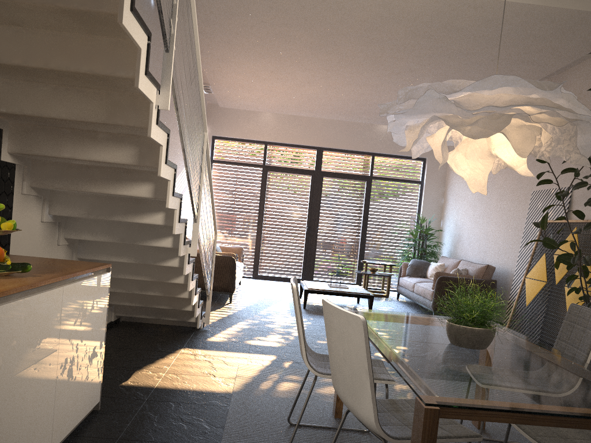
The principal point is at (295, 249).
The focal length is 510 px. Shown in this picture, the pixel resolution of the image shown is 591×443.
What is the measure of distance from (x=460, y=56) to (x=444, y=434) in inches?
209

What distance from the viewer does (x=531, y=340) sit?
2.82 meters

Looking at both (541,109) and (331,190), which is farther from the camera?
(331,190)

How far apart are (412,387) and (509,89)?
1.35 metres

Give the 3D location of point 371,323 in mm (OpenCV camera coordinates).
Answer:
(426, 414, 2869)

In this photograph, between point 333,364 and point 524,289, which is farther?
point 524,289

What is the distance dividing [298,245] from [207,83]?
3815 mm

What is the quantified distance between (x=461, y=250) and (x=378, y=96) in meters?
3.34

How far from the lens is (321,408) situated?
3.46m

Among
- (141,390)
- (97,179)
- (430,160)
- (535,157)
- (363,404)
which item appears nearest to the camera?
(363,404)

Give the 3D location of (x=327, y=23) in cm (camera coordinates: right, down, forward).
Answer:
(35, -244, 553)

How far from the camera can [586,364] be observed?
2348 millimetres

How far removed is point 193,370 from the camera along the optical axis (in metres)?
4.04

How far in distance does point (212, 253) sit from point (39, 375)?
10.6ft

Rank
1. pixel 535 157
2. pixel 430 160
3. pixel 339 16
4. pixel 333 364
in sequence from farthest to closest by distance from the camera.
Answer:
pixel 430 160
pixel 339 16
pixel 535 157
pixel 333 364

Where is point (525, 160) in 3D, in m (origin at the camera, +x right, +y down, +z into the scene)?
(1.07, -0.42, 2.37)

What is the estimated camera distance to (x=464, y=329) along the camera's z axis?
7.92ft

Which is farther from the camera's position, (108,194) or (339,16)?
(339,16)

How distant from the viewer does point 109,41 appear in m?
2.30

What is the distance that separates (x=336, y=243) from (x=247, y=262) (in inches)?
76.3

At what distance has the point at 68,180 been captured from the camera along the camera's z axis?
318cm

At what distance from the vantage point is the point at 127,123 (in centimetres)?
261

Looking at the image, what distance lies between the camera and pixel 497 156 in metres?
2.33
